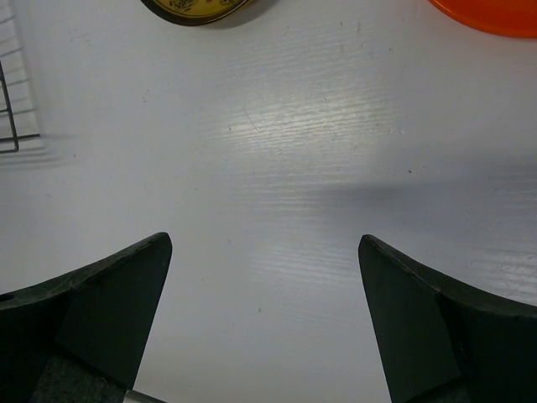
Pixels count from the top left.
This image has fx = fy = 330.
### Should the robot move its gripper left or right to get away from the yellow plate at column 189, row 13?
Right.

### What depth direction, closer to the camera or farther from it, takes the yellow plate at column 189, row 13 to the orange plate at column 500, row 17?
Closer.

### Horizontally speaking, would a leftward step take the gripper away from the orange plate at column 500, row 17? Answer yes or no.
Yes.

